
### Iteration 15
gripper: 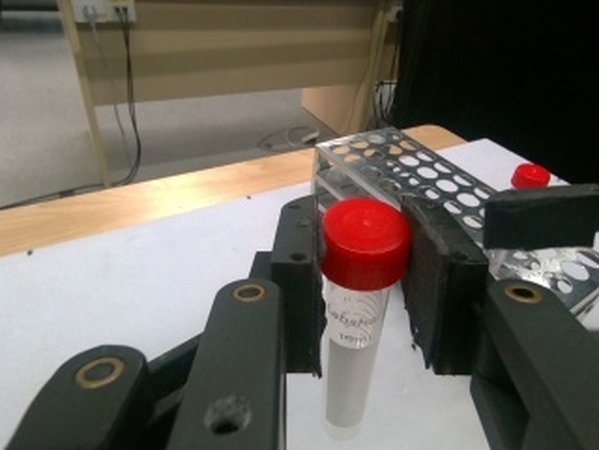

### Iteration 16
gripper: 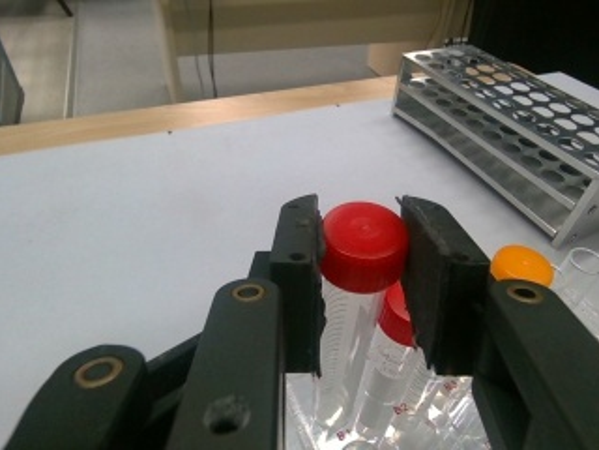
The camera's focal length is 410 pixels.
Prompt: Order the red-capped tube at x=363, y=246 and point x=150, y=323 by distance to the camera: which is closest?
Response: It's the red-capped tube at x=363, y=246.

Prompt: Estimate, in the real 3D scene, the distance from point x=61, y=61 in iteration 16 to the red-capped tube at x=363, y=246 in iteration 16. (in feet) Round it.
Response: ~9 feet

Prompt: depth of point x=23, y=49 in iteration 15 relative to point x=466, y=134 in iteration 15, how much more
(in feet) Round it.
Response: Approximately 5 feet.

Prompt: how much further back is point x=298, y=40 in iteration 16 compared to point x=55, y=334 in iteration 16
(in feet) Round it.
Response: Point x=298, y=40 in iteration 16 is farther by 4 feet.

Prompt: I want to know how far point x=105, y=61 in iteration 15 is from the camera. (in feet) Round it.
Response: Roughly 4 feet from the viewpoint.

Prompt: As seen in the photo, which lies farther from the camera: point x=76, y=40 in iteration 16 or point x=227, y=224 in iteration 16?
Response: My answer is point x=76, y=40 in iteration 16.

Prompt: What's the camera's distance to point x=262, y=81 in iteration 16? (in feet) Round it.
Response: It's roughly 7 feet from the lens.

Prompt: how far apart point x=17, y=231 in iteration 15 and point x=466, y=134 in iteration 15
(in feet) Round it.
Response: Best guess: 4 feet.

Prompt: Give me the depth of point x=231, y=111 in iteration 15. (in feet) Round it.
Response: Looks like 8 feet.

